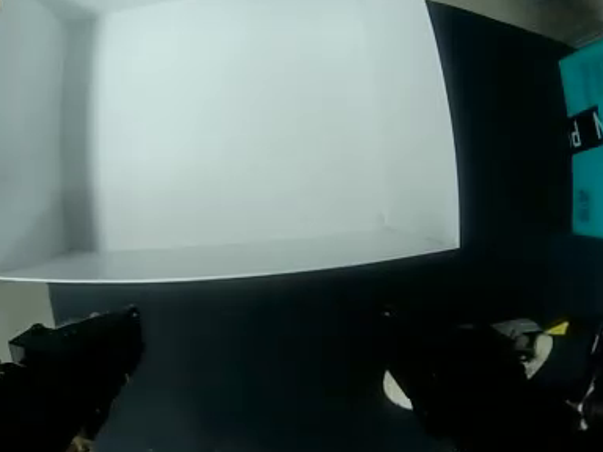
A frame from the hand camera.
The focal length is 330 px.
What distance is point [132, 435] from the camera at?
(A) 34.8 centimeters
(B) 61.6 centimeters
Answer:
A
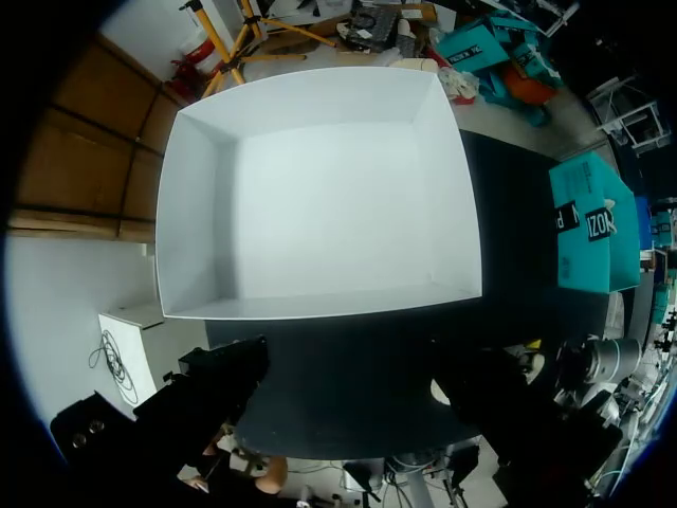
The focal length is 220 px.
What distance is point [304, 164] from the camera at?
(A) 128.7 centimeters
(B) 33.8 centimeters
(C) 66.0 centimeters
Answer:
B
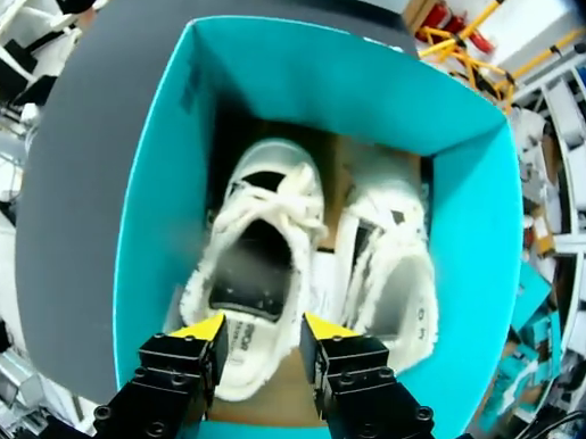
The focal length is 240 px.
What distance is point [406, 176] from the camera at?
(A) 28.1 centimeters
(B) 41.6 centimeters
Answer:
A
